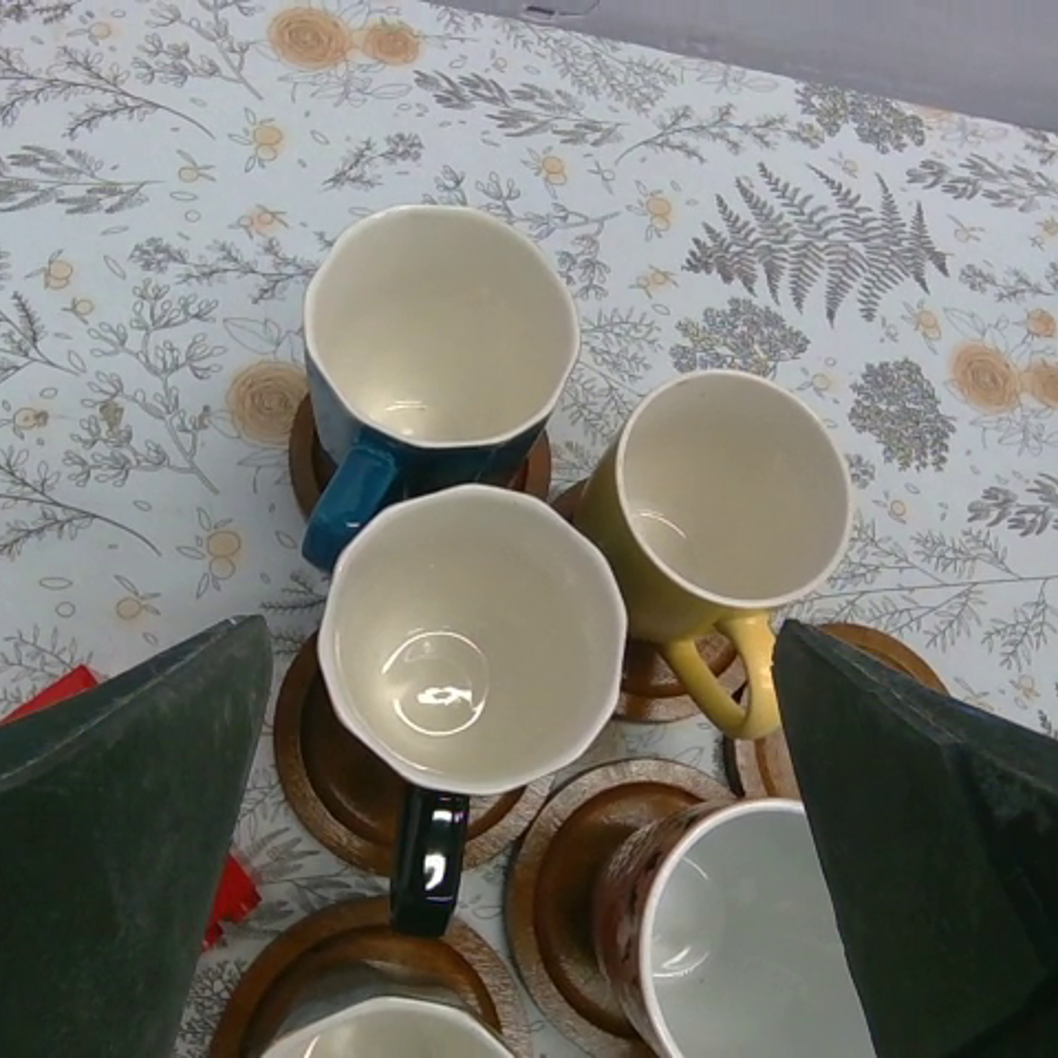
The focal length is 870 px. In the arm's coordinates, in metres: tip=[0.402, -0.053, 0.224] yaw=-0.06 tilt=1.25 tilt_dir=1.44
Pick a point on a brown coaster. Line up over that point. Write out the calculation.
Brown coaster: at (620, 799)
Spot straight below the gripper: (421, 755)
Error right in the image ~ 0.080 m
Error up in the image ~ -0.010 m
Image right, in the arm's axes = (cos(yaw), sin(yaw)) = (cos(-0.06), sin(-0.06)) = (0.998, -0.060)
Image up, in the arm's axes = (-sin(yaw), cos(yaw)) = (0.060, 0.998)
Move = error right * image right + error up * image up = 0.080 * (0.998, -0.060) + (-0.010) * (0.060, 0.998) = (0.079, -0.015) m
Goal = tip + move = (0.402, -0.053) + (0.079, -0.015) = (0.481, -0.068) m
Length of the move = sqrt(0.079**2 + (-0.015)**2) = 0.080 m
Lined up before the move (within 0.02 m)? 0.080 >= 0.02, so no
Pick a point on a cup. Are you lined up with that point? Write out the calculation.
Cup: at (717, 501)
Spot straight below the gripper: (421, 755)
Error right in the image ~ 0.100 m
Error up in the image ~ 0.091 m
Image right, in the arm's axes = (cos(yaw), sin(yaw)) = (cos(-0.06), sin(-0.06)) = (0.998, -0.060)
Image up, in the arm's axes = (-sin(yaw), cos(yaw)) = (0.060, 0.998)
Move = error right * image right + error up * image up = 0.100 * (0.998, -0.060) + 0.091 * (0.060, 0.998) = (0.105, 0.085) m
Goal = tip + move = (0.402, -0.053) + (0.105, 0.085) = (0.507, 0.032) m
Length of the move = sqrt(0.105**2 + 0.085**2) = 0.135 m
Lined up (within 0.02 m)? 0.135 >= 0.02, so no
